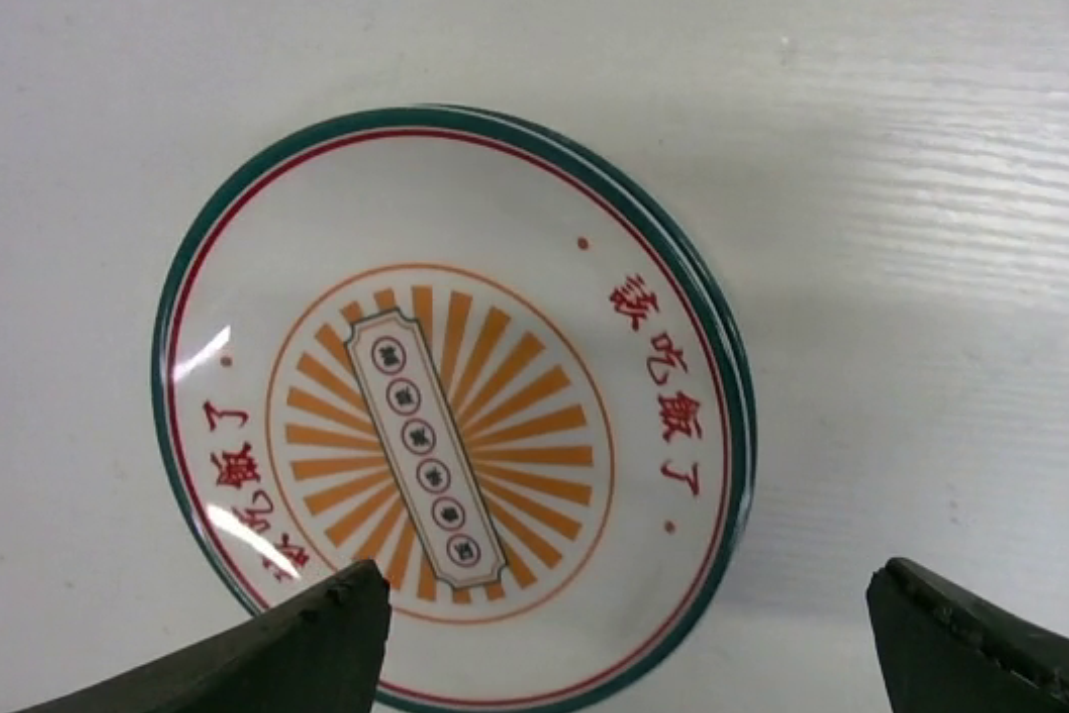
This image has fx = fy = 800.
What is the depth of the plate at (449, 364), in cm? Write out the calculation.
Actual size ≈ 17.5 cm
Edge pixels: (190, 228), (716, 583)
Size in the image = √((716 − 190)² + (583 − 228)²) = 635 px
Depth = focal length × actual size ÷ size in the image = 800 × 17.5 ÷ 635 = 22.0 cm
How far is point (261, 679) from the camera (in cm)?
9.7
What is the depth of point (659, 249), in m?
0.19
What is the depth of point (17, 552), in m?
0.31
